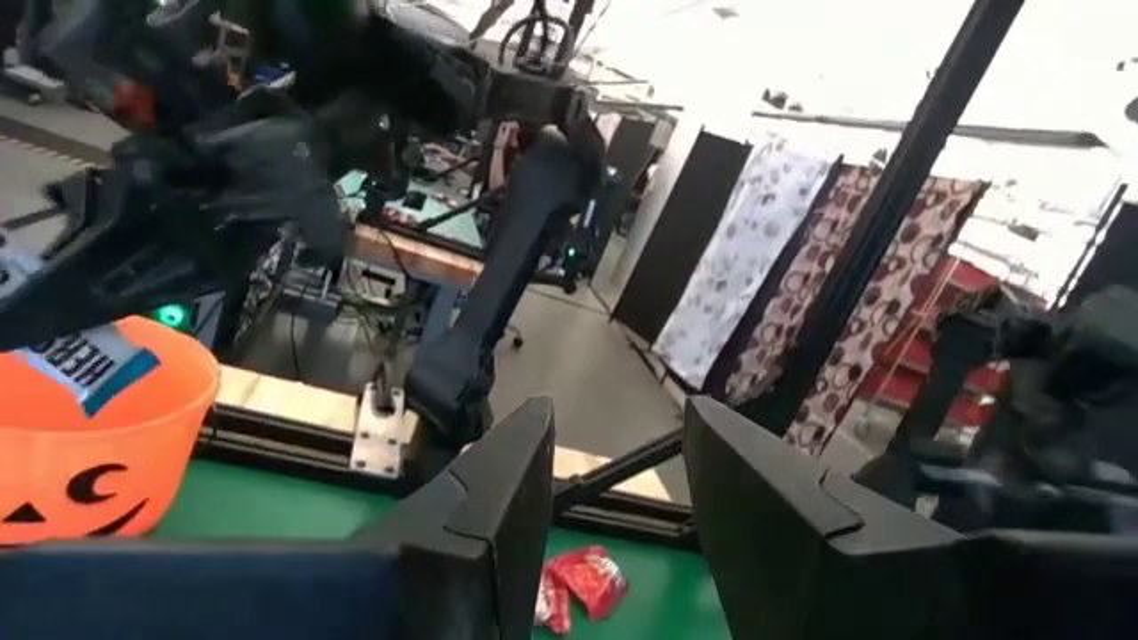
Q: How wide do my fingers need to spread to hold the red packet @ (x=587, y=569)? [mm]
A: 68
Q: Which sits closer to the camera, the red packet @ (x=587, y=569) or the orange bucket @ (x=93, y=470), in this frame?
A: orange bucket
